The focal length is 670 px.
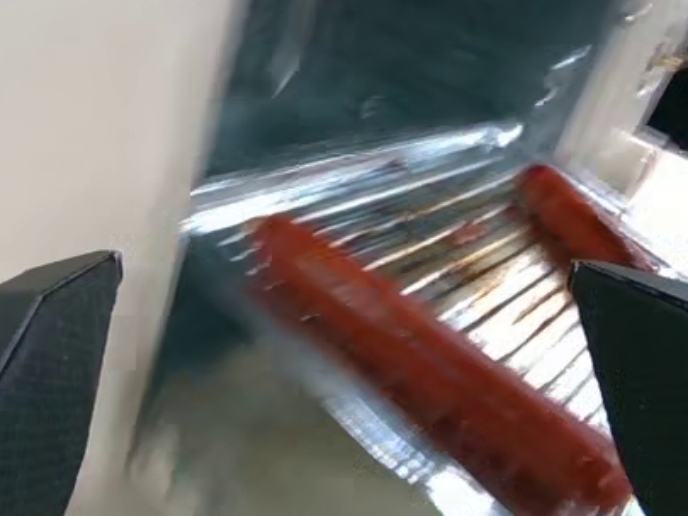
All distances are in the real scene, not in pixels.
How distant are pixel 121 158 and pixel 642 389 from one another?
3.72 inches

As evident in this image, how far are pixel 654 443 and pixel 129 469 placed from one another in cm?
14.4

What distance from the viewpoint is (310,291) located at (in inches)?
6.57

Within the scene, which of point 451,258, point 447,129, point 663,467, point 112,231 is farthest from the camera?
point 447,129

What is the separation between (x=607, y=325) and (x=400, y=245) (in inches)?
5.84

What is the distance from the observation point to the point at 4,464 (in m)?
0.063

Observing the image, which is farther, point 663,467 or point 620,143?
point 620,143

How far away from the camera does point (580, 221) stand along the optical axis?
0.280 metres

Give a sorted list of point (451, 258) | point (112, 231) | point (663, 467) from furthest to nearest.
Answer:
point (451, 258) → point (112, 231) → point (663, 467)

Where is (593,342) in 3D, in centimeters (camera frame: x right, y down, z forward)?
(3.6, 1.2, 10.1)

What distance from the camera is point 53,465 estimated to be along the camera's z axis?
7.4 centimetres

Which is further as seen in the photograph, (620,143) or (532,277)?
(620,143)

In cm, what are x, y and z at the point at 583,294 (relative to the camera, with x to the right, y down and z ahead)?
(3.6, 0.6, 10.5)

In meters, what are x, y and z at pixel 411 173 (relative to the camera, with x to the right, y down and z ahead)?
(0.030, -0.037, 0.298)

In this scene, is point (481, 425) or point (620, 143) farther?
point (620, 143)

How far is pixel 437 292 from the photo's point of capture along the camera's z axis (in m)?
0.225

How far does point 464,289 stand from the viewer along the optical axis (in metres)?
0.232

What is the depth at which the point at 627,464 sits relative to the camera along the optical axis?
90mm

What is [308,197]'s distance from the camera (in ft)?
0.835

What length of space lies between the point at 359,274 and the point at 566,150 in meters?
0.244

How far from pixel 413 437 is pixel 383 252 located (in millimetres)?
94

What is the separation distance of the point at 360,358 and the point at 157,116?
74 mm

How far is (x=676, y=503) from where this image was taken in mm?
80
